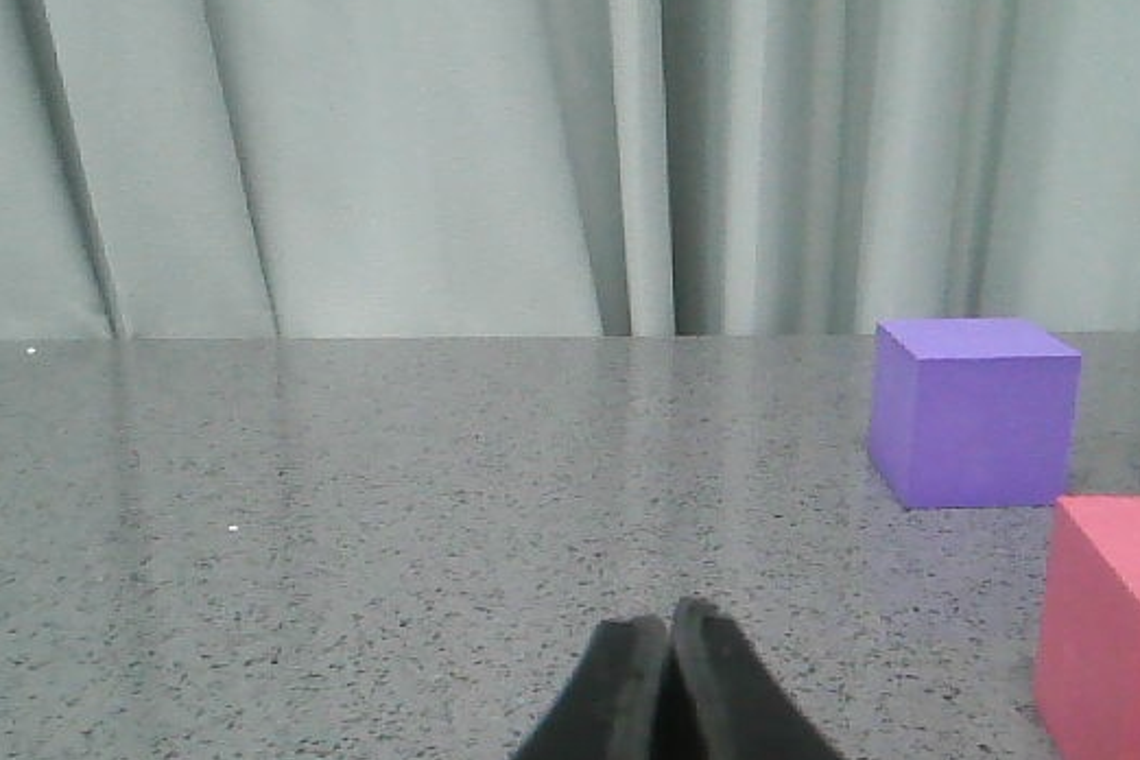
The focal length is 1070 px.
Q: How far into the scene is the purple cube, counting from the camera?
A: 39.1 centimeters
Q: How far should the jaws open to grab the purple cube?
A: 8.0 centimeters
